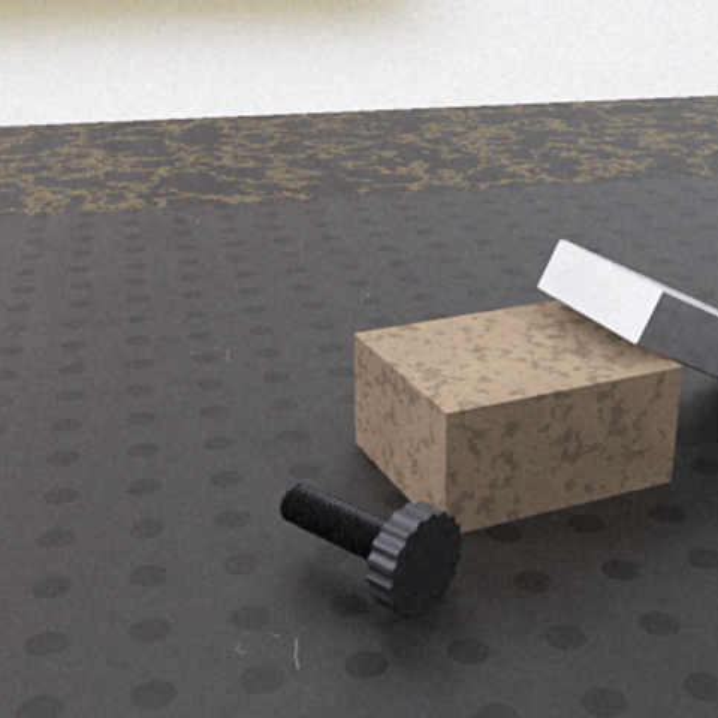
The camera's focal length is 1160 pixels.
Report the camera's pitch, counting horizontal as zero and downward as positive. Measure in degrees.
23
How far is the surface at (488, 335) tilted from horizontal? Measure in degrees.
0
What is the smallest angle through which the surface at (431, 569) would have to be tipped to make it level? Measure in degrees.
90
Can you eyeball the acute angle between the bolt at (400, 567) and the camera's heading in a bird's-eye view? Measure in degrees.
46
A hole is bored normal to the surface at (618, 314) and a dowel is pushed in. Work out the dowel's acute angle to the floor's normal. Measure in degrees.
63
